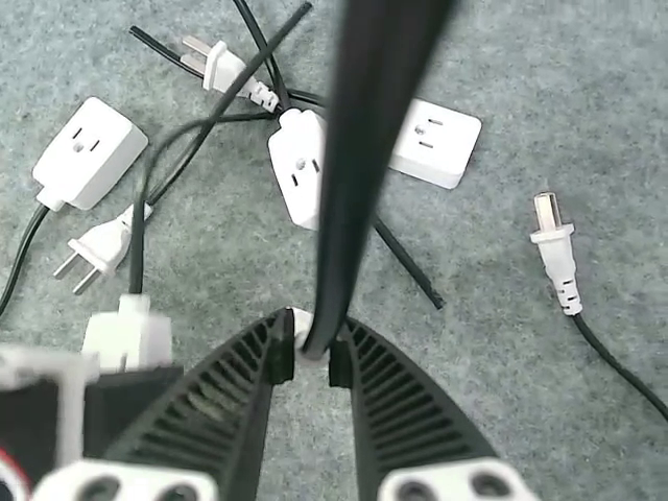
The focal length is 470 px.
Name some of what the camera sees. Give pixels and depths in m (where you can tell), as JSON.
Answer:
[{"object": "white square wall-type socket", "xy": [438, 141], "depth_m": 0.212}, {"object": "black cable", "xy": [361, 146]}]

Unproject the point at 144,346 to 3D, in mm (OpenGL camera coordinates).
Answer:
(-76, -36, -179)

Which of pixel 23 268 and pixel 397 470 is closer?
pixel 397 470

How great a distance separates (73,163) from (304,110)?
11.4 cm

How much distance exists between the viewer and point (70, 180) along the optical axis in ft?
0.733

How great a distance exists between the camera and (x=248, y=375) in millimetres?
103

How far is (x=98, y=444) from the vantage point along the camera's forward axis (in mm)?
126

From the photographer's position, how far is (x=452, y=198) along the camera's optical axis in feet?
0.742

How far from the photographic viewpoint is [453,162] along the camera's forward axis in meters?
0.209

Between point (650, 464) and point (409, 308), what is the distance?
0.117 metres

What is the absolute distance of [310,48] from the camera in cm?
25.1

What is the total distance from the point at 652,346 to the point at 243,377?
0.185m

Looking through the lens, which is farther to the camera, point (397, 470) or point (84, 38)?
point (84, 38)

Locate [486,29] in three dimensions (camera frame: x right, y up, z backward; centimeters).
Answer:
(7.4, 11.5, -24.5)

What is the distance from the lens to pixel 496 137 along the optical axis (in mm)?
232

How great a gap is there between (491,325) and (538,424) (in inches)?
1.76

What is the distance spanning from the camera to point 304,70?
0.249m

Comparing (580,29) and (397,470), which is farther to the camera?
(580,29)
